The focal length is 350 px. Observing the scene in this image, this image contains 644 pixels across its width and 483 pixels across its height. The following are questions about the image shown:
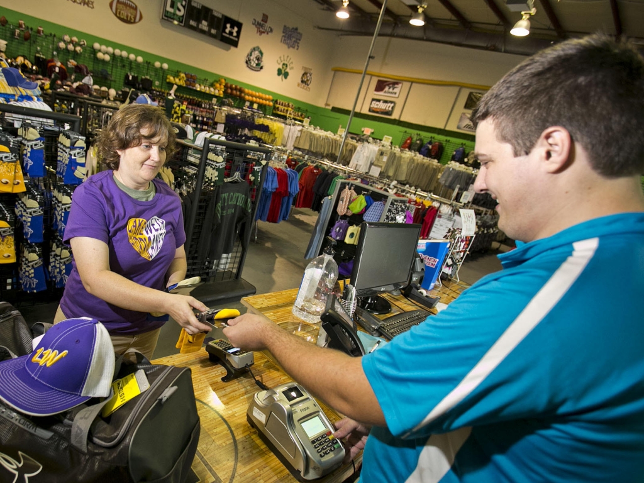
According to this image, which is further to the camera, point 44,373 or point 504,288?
point 44,373

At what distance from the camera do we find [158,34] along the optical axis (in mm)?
9109

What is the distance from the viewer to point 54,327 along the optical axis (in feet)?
2.92

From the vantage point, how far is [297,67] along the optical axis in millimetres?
12992

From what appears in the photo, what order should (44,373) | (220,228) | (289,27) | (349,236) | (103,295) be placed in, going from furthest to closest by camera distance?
(289,27) → (349,236) → (220,228) → (103,295) → (44,373)

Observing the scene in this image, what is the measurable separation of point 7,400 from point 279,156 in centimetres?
608

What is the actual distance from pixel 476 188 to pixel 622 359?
0.45 m

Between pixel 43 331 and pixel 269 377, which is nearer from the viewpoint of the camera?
pixel 43 331

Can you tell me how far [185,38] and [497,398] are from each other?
38.1ft

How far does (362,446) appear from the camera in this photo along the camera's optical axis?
1.16 m

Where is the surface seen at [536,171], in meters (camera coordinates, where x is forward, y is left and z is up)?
(0.65, -0.40, 0.13)

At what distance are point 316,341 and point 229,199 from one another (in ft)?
7.17

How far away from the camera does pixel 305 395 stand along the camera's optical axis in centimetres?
117

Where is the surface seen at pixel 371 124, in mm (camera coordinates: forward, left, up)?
(13336, -1887, 4484)

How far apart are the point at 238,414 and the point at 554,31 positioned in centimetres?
1169

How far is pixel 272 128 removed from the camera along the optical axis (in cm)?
1004

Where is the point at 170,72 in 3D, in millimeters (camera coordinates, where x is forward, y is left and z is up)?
(9656, 4204, 4691)

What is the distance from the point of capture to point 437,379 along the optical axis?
0.58 metres

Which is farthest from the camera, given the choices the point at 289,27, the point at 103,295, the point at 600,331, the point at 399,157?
the point at 289,27

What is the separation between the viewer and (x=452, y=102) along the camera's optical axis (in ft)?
37.4

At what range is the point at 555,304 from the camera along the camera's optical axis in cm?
53

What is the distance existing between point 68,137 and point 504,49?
11.2m

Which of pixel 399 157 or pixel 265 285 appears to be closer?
pixel 265 285
